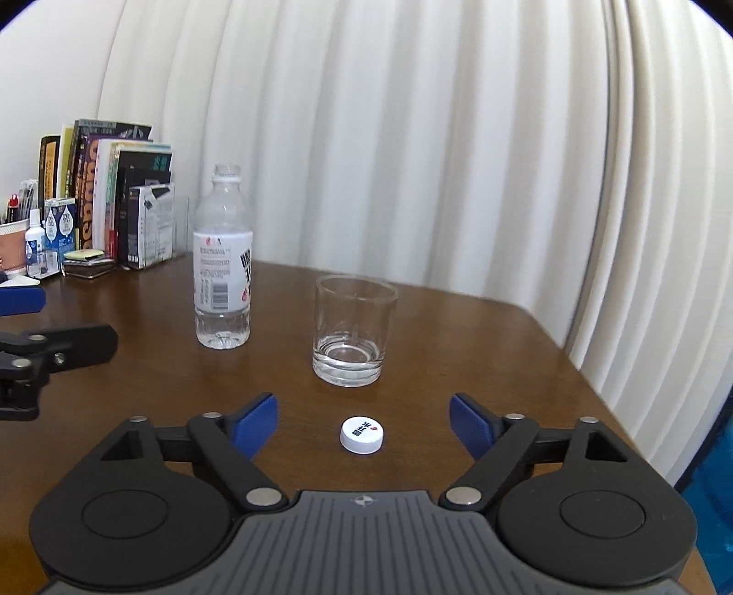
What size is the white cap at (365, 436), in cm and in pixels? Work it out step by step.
True span ≈ 3.0 cm
Endpoints: (340, 432), (383, 439)
Span in pixels = √((383 − 340)² + (439 − 432)²) = 44 px
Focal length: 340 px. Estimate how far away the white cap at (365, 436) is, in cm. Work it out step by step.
Depth = focal length × true span / span in pixels = 340 × 3.0 / 44 = 23.2 cm
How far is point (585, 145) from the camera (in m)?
0.54
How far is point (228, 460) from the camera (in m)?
0.07
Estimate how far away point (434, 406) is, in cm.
28.8
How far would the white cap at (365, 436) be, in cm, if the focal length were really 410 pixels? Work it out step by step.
Depth = focal length × true span / span in pixels = 410 × 3.0 / 44 = 28.0 cm
